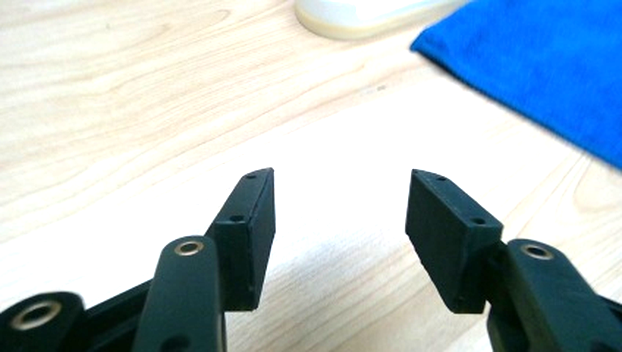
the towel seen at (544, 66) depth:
22 centimetres.
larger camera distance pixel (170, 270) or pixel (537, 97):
Pixel (537, 97).
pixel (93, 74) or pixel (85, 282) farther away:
Pixel (93, 74).
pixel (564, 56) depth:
23 centimetres.
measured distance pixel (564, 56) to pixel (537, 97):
6 centimetres.
